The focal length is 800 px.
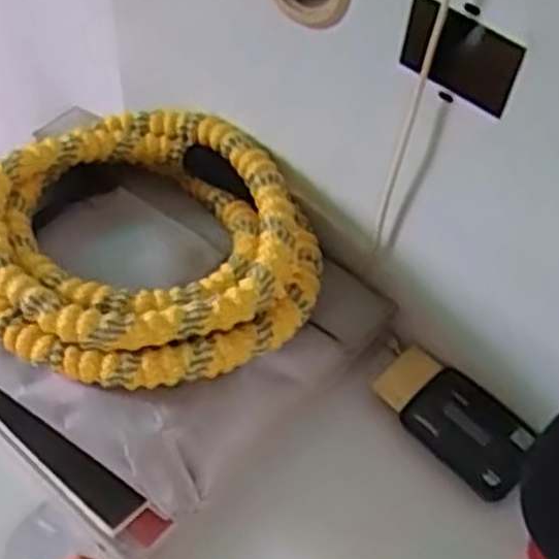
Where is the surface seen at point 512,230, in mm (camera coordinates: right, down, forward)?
(151, -32, 535)

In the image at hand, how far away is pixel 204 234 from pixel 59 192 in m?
0.128

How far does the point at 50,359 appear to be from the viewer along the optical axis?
510 mm

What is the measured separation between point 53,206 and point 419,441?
1.140 feet

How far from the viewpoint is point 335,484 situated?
0.613 metres

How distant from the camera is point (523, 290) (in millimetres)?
564

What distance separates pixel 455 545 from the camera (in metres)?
0.594

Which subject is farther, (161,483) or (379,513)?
(379,513)

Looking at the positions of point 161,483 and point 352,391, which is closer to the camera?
point 161,483

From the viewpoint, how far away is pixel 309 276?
583 mm

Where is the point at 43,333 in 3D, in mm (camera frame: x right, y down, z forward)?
(-154, 35, 513)

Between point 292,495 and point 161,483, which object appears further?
point 292,495

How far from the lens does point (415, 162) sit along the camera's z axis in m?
0.529

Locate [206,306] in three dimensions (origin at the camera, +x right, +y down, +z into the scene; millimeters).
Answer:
(-48, 18, 520)

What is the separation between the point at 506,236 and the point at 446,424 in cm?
15.0

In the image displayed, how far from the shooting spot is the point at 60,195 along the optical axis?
0.650 meters

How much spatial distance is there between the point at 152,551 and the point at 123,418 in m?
0.100

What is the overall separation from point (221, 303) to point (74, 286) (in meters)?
0.103

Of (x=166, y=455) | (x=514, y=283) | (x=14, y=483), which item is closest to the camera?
(x=166, y=455)

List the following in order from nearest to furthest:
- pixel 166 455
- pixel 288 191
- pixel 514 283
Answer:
pixel 166 455
pixel 514 283
pixel 288 191

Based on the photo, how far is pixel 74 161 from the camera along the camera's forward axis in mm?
634

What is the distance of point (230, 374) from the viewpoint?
1.775 feet

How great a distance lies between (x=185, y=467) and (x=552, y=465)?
21.8 centimetres
